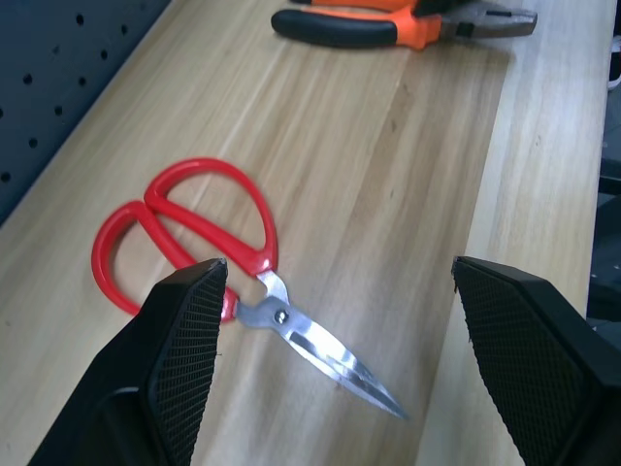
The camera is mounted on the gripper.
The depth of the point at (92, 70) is 23.7 centimeters.
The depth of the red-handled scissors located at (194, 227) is 19.7 centimeters.
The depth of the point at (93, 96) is 24.2 centimeters.
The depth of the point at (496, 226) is 19.2 centimeters.
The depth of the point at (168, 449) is 6.3 centimeters.
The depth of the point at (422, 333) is 17.5 centimeters.
